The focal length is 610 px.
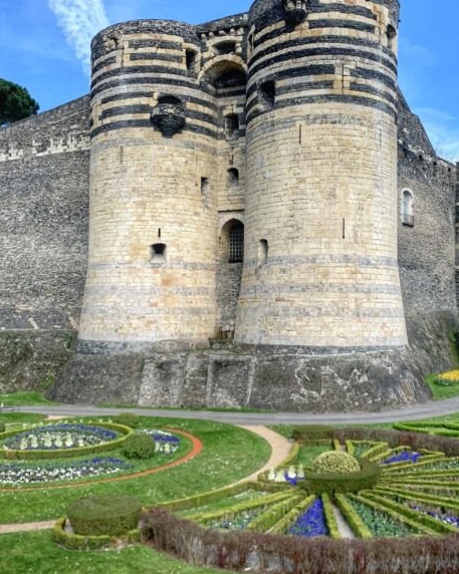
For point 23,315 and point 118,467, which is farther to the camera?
point 23,315

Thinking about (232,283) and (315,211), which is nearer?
(315,211)

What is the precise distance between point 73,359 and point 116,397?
167 inches

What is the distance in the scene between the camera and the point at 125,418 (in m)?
23.0

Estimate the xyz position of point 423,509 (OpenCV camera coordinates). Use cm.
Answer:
(441, 506, 1359)

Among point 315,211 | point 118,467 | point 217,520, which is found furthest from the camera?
point 315,211

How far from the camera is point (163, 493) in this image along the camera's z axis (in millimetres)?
15021

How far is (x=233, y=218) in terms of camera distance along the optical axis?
109 ft

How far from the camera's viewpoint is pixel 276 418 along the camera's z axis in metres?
24.8

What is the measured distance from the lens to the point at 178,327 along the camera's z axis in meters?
31.1

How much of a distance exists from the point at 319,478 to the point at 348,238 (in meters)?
15.2

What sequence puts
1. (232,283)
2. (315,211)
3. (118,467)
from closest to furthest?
(118,467) → (315,211) → (232,283)

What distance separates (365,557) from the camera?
1021cm

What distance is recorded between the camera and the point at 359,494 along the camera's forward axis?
1447cm

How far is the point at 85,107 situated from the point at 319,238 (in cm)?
1785

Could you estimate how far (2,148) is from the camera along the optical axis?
39.8 m

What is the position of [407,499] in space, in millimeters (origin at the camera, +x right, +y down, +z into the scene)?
(4165, 4976, 13998)

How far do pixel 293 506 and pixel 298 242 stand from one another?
632 inches

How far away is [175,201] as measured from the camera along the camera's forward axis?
31577 mm

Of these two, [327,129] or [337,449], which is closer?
[337,449]

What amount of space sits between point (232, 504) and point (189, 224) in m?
19.8

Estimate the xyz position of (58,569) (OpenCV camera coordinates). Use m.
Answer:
(-3.07, 5.08, 10.75)

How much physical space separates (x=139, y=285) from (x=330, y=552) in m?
22.2
